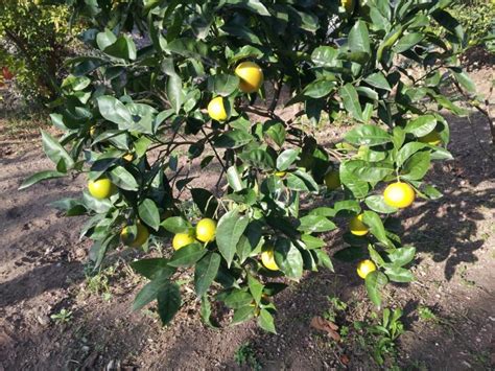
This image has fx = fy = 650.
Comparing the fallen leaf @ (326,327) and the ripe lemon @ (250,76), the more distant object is the fallen leaf.
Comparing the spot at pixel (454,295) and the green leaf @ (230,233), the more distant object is the spot at pixel (454,295).
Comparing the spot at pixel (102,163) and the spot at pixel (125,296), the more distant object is the spot at pixel (125,296).
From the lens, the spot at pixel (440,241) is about 2.19 m away.
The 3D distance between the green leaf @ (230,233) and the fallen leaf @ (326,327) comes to 0.73 m.
